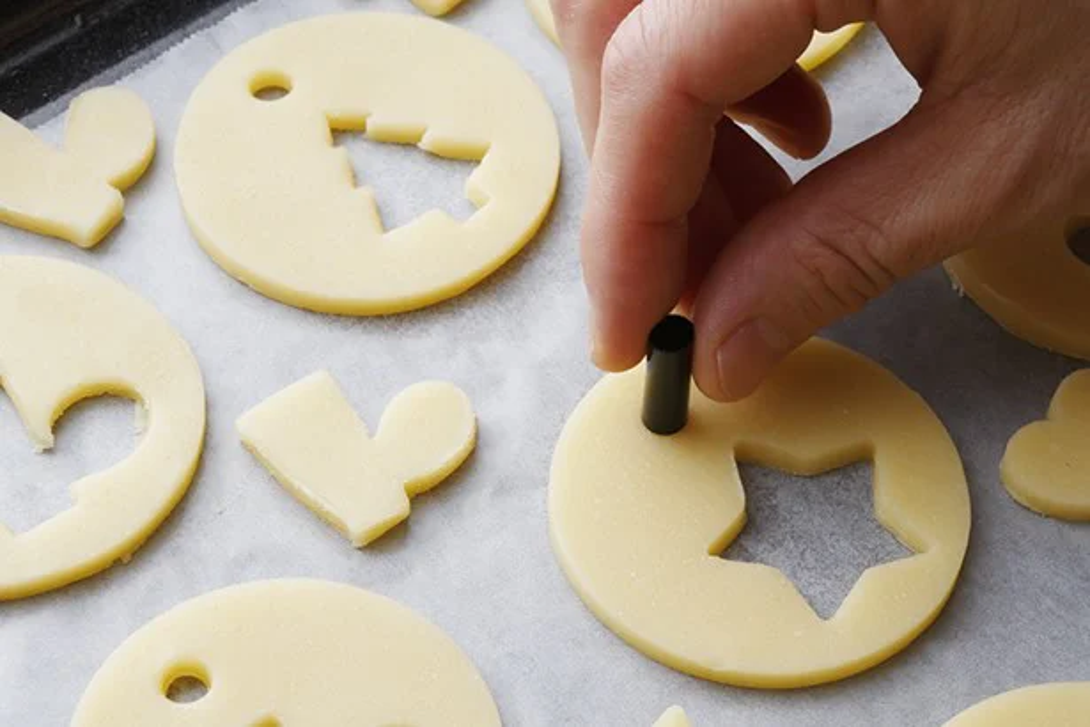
The cut-out dough shape @ [699, 511] has a depth from the camera of 44.2 cm.
The surface at [545, 85] has a depth from the camera of 51.5 cm.
The mitten-shaped dough @ [357, 458] has a depth from the camera of 44.9 cm.
The black straw @ [669, 375] has a depth from the camera of 43.7 cm.
